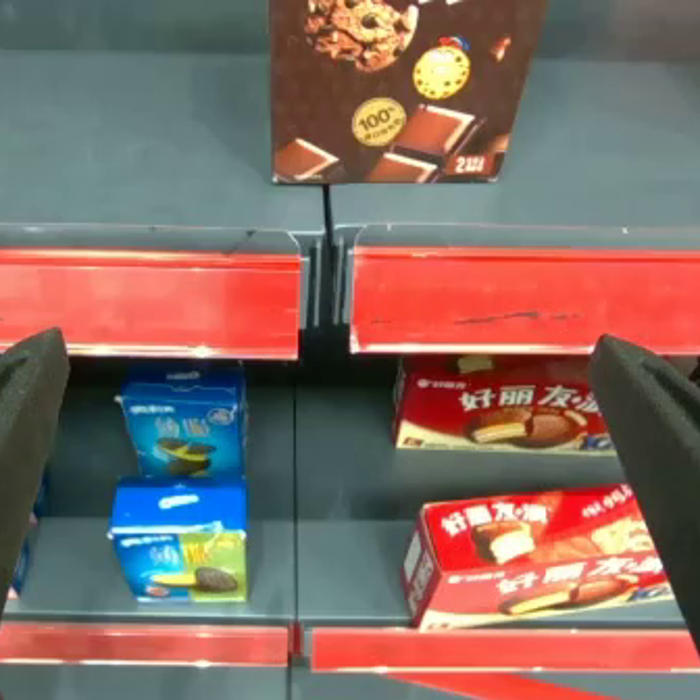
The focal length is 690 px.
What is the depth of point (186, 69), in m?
0.333
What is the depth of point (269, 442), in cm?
66.5
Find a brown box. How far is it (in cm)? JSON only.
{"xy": [403, 88], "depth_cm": 24.0}
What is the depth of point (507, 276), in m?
0.253
